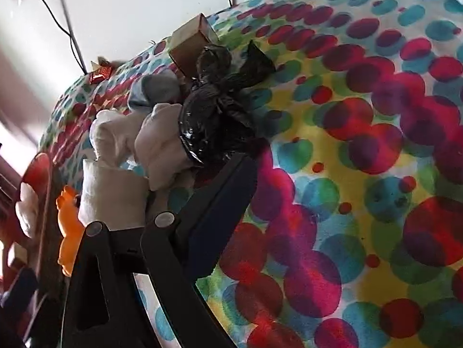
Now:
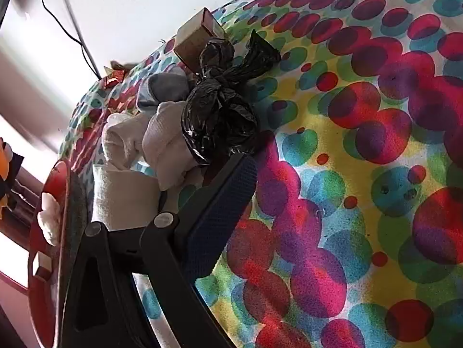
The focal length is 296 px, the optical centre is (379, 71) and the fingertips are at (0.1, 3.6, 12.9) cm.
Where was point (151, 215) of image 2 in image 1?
[141, 214]
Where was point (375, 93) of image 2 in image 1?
[368, 109]
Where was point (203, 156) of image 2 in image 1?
[199, 159]
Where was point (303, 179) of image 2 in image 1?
[298, 186]
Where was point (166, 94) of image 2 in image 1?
[159, 96]
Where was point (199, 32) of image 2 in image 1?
[196, 38]
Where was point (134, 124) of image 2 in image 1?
[127, 123]
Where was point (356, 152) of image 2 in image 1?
[349, 162]
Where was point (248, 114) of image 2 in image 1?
[246, 121]
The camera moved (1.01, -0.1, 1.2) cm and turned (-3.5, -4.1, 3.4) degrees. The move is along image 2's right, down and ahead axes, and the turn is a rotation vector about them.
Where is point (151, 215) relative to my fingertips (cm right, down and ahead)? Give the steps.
Same point in image 1: (141, 214)
Lens distortion: large, but it has little effect on this depth
With the camera's turn undone = (141, 214) rotated by (3.5, 4.1, -3.4) degrees = (187, 198)
Disparity in x = 187 − 151 = 36 px
Pixels from centre = 187 − 379 = -192 px
Depth = (focal length × move right − pixels from centre × move ahead) ÷ disparity = (296 × 1.01 − (-192) × 1.2) ÷ 36 = (298.96 − (-230.4)) ÷ 36 = 529.36 ÷ 36 = 14.7 cm
Right of the camera ≈ -16.4 cm
Down from the camera ≈ 10.4 cm
Offset = (right, down, depth) − fingertips = (-16.4, 10.4, 14.7) − (0.1, 3.6, 12.9) = (-16.5, 6.8, 1.8) cm
Would the fingertips close on that exact spot? no
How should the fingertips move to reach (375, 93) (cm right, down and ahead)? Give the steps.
Same point in image 1: (368, 109)
Lens distortion: small
With the camera's turn undone = (368, 109) rotated by (3.5, 4.1, -3.4) degrees = (391, 91)
Disparity in x = 391 − 375 = 16 px
Pixels from centre = 391 − 379 = 12 px
Depth = (focal length × move right − pixels from centre × move ahead) ÷ disparity = (296 × 1.01 − 12 × 1.2) ÷ 16 = (298.96 − 14.4) ÷ 16 = 284.56 ÷ 16 = 17.8 cm
Right of the camera = (x − centre x) × depth ÷ focal length = (375 − 379) × 17.8 ÷ 296 = -0.2 cm
Down from the camera = (y − centre y) × depth ÷ focal length = (93 − 71) × 17.8 ÷ 296 = 1.3 cm
Offset = (right, down, depth) − fingertips = (-0.2, 1.3, 17.8) − (0.1, 3.6, 12.9) = (-0.3, -2.3, 4.9) cm
Would the fingertips close on that exact spot? no
